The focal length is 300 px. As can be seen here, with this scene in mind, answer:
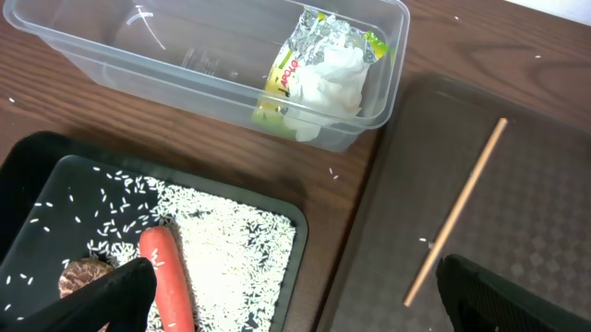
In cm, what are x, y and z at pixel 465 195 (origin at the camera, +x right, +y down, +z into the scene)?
(18.3, 3.1, 32.4)

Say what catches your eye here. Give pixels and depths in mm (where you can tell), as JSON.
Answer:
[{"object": "black tray", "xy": [38, 175], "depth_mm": 281}, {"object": "clear tub", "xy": [110, 55]}, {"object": "tissue", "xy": [329, 75], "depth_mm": 272}, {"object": "carrot", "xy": [166, 276], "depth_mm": 252}, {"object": "wrapper", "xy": [283, 82], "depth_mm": 295}, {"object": "rice", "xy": [231, 244], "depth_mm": 288}]

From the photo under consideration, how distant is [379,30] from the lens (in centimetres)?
28.1

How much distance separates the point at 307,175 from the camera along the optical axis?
12.50 inches

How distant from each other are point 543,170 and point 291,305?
31.9 cm

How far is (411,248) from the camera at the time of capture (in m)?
0.303

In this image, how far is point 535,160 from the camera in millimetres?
342

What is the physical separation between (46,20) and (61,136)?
9.8 centimetres

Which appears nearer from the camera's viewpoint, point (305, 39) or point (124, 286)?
point (124, 286)

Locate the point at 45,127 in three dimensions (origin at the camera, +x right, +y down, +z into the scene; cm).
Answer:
(-26.3, -4.1, 30.9)

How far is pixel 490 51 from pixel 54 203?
52.6 centimetres

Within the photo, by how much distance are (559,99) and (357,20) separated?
0.286 meters

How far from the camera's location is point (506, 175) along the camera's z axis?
334 mm

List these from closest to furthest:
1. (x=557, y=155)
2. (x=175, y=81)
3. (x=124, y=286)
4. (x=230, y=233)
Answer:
(x=124, y=286) → (x=175, y=81) → (x=230, y=233) → (x=557, y=155)

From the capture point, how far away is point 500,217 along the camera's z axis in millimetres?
319

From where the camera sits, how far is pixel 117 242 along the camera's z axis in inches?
11.05

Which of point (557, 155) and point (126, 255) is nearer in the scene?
point (126, 255)

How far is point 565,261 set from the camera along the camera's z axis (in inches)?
12.26
